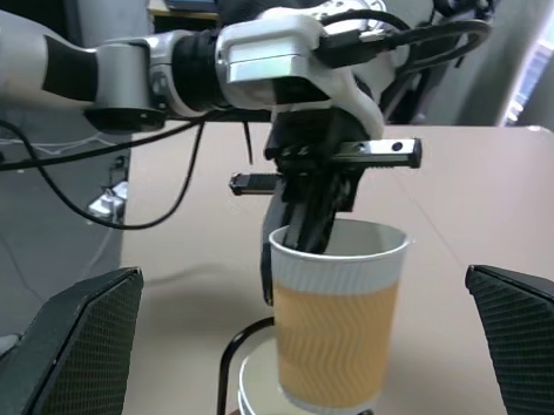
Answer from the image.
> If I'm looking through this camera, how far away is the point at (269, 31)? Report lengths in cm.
I'd say 20.9 centimeters.
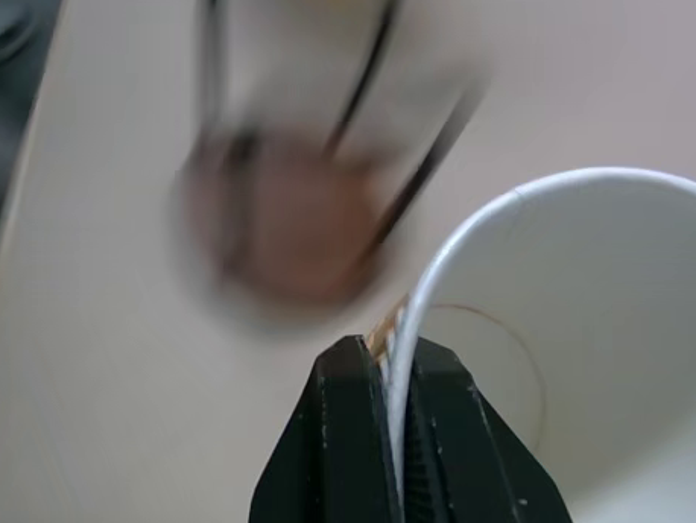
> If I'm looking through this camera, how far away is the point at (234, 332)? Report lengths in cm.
I'd say 25.3 centimeters.
